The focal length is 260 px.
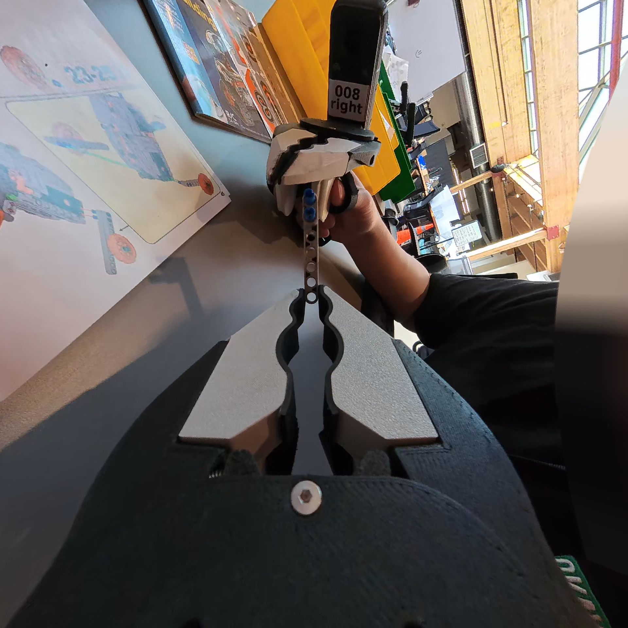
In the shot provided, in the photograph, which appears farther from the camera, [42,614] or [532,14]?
[532,14]

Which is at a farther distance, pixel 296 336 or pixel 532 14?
pixel 532 14

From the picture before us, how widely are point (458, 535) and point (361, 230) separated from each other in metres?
0.309

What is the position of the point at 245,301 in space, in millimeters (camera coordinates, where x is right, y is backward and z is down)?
(-52, -199, -9)

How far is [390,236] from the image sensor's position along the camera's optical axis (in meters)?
0.365

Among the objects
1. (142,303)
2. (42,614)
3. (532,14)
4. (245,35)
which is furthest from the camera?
(532,14)

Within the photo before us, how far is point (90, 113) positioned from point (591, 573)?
395mm

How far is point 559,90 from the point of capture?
15.460 ft

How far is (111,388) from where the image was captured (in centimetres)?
11.5

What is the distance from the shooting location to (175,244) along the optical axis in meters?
0.157

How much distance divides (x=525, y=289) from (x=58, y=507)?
461 millimetres

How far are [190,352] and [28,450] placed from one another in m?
0.071

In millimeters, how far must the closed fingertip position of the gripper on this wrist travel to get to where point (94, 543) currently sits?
125

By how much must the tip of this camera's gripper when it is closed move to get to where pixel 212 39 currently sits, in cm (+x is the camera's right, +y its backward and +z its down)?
(-9.5, -9.5, -24.4)

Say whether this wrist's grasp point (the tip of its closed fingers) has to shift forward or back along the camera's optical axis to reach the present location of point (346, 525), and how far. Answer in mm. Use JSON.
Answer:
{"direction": "back", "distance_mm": 106}

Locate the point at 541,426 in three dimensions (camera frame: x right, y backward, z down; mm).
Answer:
(223, -258, 110)

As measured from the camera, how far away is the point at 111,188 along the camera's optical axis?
13.4cm

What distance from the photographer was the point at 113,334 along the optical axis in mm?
120

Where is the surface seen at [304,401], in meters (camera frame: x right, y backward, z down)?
(-0.009, -0.229, 0.076)

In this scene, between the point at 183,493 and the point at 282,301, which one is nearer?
the point at 183,493

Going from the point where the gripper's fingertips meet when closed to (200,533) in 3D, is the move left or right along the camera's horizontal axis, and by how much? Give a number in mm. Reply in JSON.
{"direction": "left", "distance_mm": 19}

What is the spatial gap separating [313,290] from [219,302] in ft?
0.240

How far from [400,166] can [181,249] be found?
79.5cm

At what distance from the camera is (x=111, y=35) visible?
0.160m

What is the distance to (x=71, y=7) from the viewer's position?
0.468ft

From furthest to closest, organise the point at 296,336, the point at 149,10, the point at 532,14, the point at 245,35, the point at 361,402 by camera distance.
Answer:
the point at 532,14, the point at 245,35, the point at 149,10, the point at 296,336, the point at 361,402

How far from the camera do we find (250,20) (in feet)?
1.099
